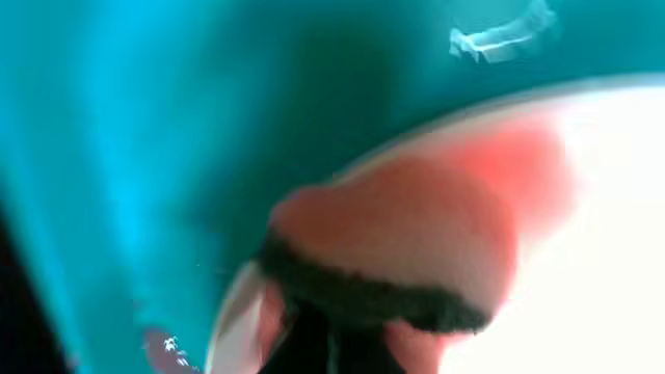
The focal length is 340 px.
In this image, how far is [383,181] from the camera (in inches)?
3.55

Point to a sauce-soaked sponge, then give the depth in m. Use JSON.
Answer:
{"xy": [404, 249], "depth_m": 0.090}

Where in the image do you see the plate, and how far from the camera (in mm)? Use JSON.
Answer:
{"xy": [613, 208], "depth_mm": 90}

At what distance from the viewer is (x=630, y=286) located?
3.83 inches

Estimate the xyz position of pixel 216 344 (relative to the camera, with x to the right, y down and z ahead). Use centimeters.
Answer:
(-4.0, 5.4, 11.5)

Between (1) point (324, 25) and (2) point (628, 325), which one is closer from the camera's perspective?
(1) point (324, 25)

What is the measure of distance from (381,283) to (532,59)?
2.57 inches

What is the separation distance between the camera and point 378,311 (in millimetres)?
87

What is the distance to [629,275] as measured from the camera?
9.6 centimetres

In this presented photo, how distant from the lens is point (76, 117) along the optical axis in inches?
3.55

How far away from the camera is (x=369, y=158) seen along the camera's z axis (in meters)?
0.09

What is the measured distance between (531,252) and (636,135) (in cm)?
3.9

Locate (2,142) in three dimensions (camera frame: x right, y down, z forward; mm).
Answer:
(-82, -11, 82)

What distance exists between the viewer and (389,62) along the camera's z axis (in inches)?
3.21

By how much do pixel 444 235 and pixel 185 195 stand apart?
73mm

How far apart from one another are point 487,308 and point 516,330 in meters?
0.02

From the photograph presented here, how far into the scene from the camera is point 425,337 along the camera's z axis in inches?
3.82
